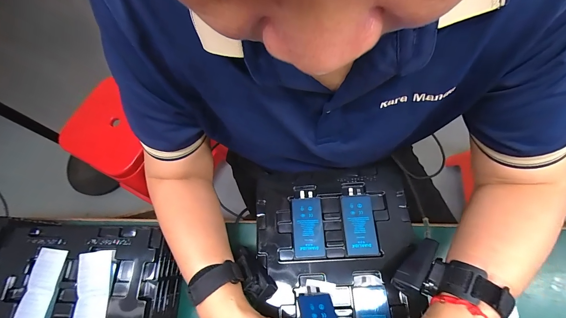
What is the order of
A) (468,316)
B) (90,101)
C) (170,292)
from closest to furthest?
(468,316), (170,292), (90,101)

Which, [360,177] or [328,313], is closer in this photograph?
[328,313]

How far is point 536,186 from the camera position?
268mm

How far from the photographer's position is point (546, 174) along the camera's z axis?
0.273 metres

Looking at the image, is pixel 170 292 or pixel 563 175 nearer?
pixel 563 175

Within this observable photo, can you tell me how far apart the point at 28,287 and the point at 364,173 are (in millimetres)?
478

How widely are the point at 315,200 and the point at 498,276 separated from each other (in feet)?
0.723

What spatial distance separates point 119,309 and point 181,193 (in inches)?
6.06

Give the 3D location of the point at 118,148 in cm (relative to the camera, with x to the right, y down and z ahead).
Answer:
(-62.7, -4.0, 99.3)

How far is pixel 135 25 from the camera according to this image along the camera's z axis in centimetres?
20.7

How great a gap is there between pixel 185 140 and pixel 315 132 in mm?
151

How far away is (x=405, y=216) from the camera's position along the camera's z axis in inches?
14.65

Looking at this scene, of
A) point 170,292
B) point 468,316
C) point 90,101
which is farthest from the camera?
point 90,101

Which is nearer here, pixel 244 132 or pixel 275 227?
pixel 244 132

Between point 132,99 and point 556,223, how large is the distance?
450 millimetres

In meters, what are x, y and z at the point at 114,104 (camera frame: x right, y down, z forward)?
(-0.629, -0.204, 0.977)

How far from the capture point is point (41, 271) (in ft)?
1.116

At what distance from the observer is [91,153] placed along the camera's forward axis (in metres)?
0.881

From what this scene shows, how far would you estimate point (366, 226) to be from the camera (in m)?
0.375

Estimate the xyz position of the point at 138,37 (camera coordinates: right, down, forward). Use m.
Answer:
(-0.118, -0.099, 0.213)

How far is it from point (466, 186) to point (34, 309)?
1256 mm

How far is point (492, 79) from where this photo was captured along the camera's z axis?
225 mm

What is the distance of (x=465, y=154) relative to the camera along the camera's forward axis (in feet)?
3.524
